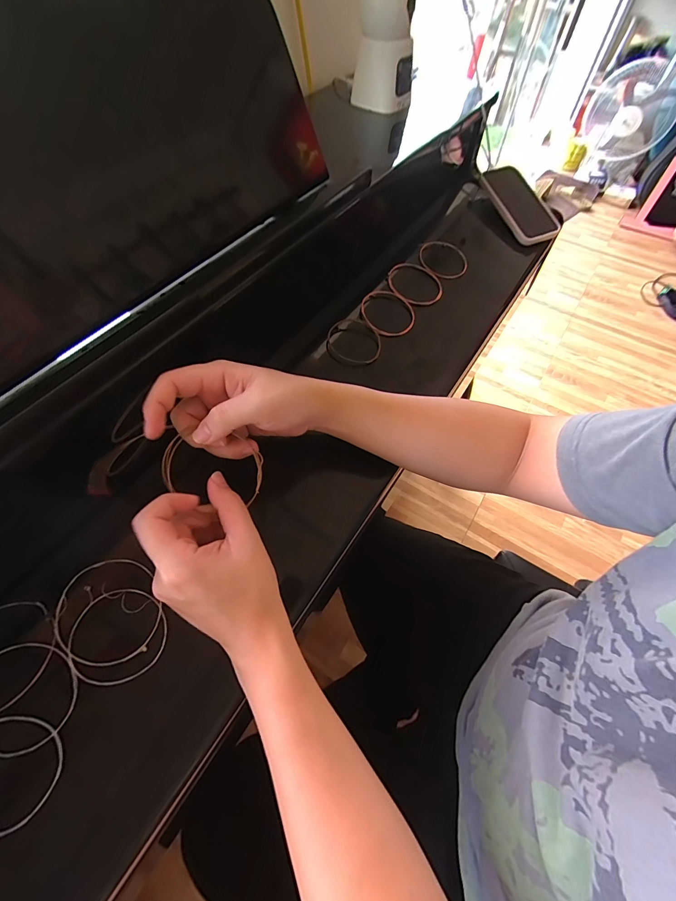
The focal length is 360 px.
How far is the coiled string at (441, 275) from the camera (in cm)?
50.5
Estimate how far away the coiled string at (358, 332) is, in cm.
42.9
